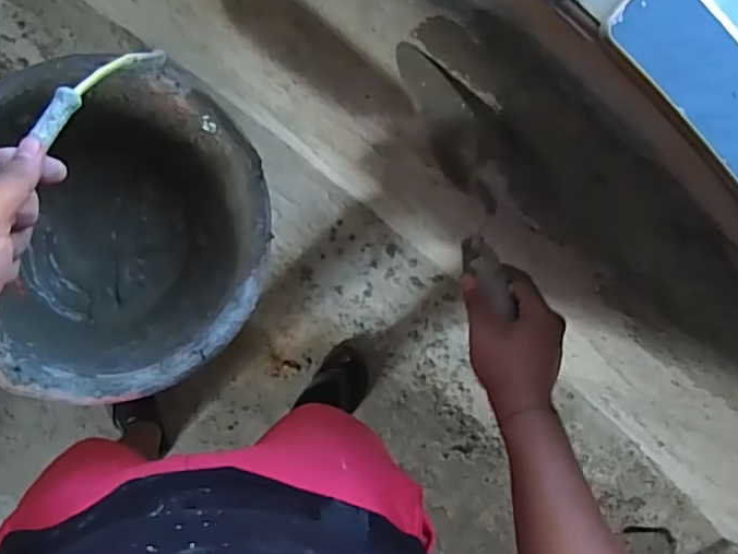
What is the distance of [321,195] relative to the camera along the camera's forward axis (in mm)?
1286

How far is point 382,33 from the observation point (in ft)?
1.81

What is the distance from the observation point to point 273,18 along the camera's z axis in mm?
683

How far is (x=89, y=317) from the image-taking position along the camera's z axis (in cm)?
66.2

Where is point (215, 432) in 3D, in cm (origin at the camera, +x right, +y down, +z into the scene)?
(-30.9, 30.7, 130.1)

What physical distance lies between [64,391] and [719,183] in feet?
1.62

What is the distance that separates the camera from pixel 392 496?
57.6cm

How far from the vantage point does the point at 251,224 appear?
55.5cm

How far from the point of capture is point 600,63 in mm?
372

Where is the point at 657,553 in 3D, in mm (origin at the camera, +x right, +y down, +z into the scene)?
(710, 639, 1421)

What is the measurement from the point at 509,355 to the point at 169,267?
35.3cm

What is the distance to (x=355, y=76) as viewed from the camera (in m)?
0.69

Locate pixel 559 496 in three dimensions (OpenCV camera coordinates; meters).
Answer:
(0.146, 0.161, 0.476)

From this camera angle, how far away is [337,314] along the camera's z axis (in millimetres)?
1343
